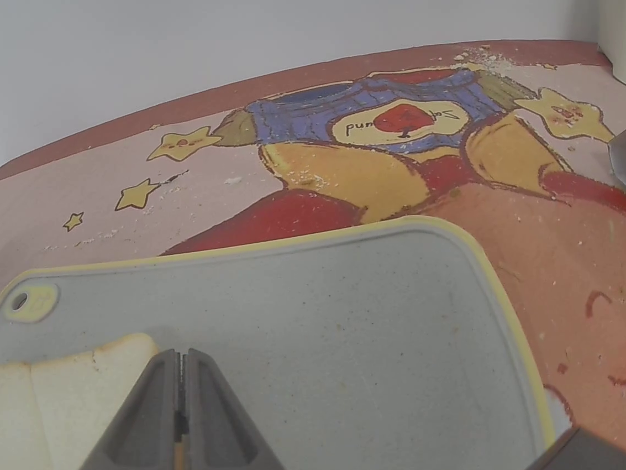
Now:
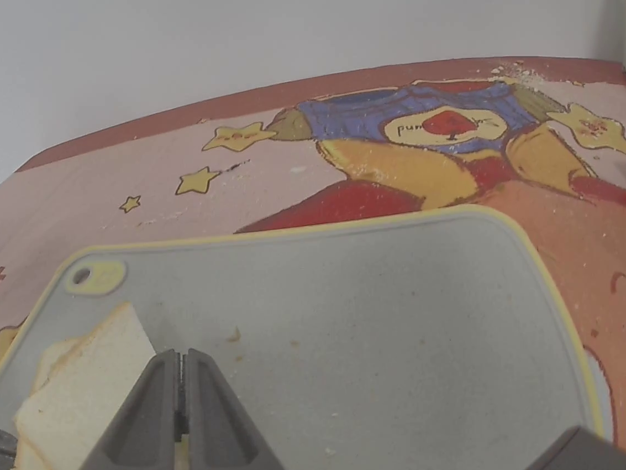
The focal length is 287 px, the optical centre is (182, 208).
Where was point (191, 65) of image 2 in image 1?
[143, 69]
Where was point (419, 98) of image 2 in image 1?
[373, 91]
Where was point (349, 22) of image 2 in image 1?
[302, 15]
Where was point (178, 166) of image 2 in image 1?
[123, 178]
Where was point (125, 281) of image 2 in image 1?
[56, 307]
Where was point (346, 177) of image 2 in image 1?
[283, 186]
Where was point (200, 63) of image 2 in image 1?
[152, 66]
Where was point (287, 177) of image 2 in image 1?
[223, 188]
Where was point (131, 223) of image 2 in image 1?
[71, 242]
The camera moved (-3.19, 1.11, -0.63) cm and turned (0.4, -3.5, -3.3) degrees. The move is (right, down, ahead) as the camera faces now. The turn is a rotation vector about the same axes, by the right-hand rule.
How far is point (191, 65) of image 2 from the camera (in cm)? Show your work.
In image 1: (143, 69)
Lens distortion: too large to triangulate
Depth by eye ≈ 37.4 cm
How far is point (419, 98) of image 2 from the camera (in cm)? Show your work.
In image 1: (373, 91)
Lens distortion: too large to triangulate
Depth by eye ≈ 19.7 cm
